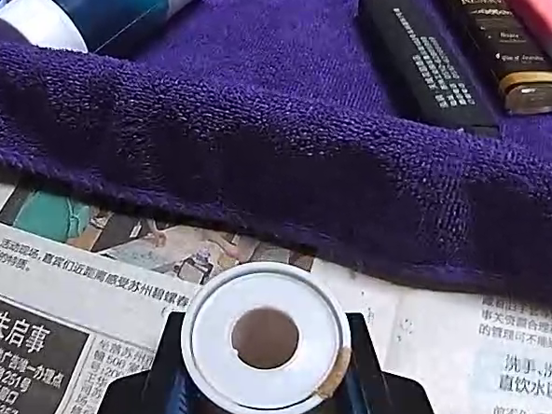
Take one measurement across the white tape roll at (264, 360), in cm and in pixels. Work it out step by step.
Physical size ≈ 2.9 cm
Opposite edges: (197, 387), (342, 310)
Apparent size = √((342 - 197)² + (387 - 310)²) = 164 px
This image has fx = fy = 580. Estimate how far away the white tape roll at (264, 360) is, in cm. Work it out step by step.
Distance from the camera = focal length · physical size / apparent size = 580 · 2.9 / 164 = 10.3 cm
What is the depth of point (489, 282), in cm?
13.0
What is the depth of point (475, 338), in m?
0.127
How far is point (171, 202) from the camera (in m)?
0.143
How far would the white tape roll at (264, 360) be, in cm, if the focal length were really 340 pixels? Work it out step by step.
Distance from the camera = focal length · physical size / apparent size = 340 · 2.9 / 164 = 6.0 cm
